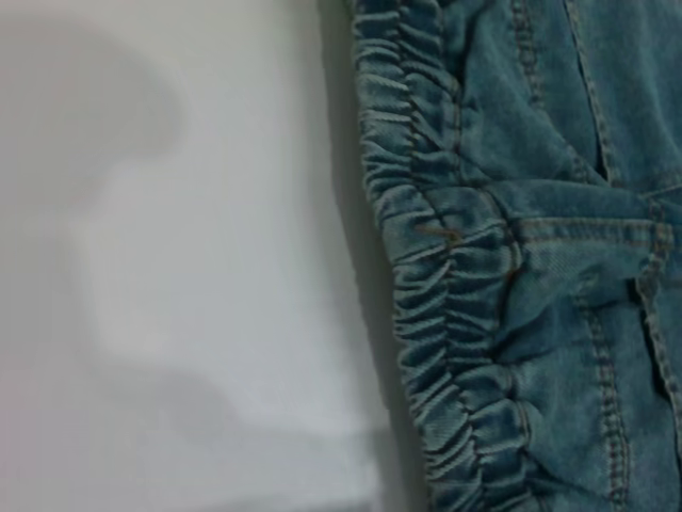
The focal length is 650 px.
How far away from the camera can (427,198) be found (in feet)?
0.806

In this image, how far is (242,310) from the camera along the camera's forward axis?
8.81 inches

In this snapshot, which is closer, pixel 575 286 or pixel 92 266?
pixel 92 266

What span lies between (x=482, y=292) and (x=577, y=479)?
90 mm

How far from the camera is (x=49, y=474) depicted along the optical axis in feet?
0.603

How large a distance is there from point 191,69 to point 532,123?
0.486 ft

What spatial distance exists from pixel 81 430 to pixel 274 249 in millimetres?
87

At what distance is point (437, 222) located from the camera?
9.46 inches

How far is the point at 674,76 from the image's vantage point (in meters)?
0.391

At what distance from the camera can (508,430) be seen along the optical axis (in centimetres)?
24.2

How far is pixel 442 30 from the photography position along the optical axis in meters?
0.276

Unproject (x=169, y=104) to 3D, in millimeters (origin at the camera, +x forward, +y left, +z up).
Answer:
(223, 56, 53)

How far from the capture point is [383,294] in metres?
0.255

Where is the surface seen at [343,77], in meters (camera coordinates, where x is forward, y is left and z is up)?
(0.266, -0.005, 0.074)

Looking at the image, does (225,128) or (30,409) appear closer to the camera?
(30,409)

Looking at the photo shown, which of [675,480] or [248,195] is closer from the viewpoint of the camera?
[248,195]

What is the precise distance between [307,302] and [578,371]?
0.413 ft

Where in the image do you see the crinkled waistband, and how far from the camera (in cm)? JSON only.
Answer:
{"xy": [448, 309], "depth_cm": 23.9}
